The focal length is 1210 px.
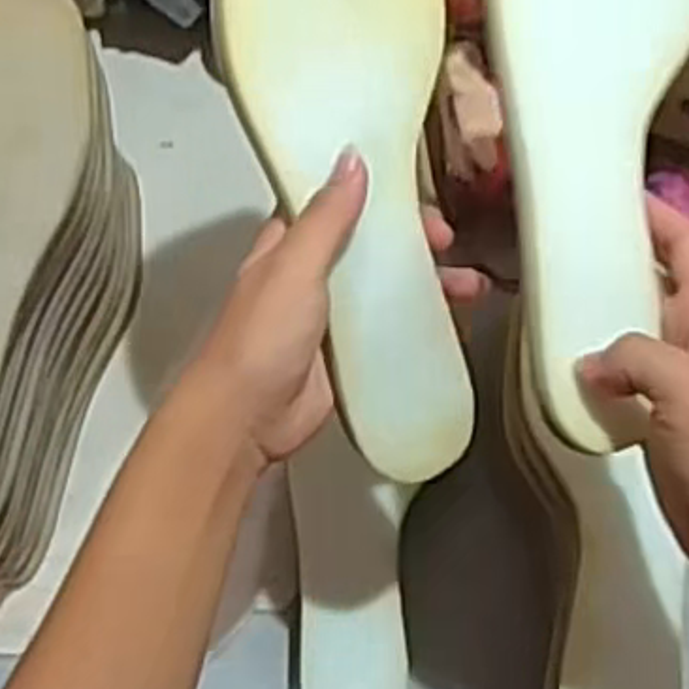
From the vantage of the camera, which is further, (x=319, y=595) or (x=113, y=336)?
(x=113, y=336)

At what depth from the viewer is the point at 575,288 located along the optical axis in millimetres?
417

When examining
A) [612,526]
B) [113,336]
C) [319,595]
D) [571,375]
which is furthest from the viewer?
[113,336]

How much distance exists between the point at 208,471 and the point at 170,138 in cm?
32.9

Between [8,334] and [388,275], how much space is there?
0.151m

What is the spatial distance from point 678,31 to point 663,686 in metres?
0.264

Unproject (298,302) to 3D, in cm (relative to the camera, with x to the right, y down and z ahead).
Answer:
(-1.6, -1.5, 41.9)

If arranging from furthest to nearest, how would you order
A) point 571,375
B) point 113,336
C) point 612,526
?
1. point 113,336
2. point 612,526
3. point 571,375

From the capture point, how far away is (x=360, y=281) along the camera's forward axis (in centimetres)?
44.8

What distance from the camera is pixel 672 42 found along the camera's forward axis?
0.432m

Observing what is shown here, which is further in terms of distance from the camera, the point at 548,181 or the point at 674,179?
the point at 674,179

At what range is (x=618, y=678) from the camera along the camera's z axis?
502 millimetres

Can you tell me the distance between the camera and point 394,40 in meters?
0.444

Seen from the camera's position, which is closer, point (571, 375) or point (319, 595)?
point (571, 375)

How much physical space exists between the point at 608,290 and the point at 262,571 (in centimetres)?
26.4

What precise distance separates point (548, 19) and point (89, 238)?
241 millimetres

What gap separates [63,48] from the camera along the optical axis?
511 millimetres

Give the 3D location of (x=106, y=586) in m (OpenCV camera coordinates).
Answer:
(-0.077, 0.078, 0.396)

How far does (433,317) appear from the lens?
459 mm

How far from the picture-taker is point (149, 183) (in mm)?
686

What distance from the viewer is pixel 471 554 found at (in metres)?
0.603

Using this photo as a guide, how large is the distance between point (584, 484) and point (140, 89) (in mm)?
348

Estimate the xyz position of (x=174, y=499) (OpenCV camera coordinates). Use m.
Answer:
(-0.057, 0.052, 0.406)
